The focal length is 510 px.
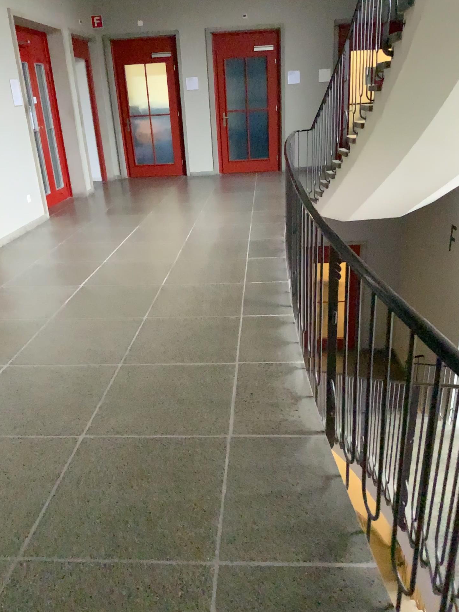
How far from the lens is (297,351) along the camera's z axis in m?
3.06

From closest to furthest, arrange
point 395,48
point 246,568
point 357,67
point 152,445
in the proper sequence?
point 246,568
point 152,445
point 395,48
point 357,67

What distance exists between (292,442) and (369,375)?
609mm

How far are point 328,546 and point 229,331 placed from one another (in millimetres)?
1753

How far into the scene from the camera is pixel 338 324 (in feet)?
6.29

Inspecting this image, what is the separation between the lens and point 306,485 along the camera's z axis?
6.64ft

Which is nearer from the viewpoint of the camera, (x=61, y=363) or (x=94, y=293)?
(x=61, y=363)

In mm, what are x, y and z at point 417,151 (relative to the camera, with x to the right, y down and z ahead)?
(1654, -1359, 4484)

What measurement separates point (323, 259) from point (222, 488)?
1.10 meters

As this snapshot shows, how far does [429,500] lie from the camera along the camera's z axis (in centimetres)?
208

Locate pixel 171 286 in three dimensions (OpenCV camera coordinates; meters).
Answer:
(-0.47, -0.16, 4.15)

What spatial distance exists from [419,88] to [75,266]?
3.21m

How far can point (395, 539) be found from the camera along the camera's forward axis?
1.56 m

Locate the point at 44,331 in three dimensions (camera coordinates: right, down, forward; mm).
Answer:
(-1249, 175, 3452)

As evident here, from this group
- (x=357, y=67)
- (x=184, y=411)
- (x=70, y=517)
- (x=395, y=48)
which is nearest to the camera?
(x=70, y=517)

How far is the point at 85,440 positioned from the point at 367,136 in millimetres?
3594

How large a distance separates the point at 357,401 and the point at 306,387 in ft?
2.47

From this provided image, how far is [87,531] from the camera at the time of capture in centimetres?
185

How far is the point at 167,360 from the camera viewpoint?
3.02 meters

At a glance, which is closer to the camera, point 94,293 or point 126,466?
point 126,466

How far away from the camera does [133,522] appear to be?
1.88 metres

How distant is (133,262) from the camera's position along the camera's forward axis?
4763mm

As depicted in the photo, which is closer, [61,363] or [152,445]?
[152,445]
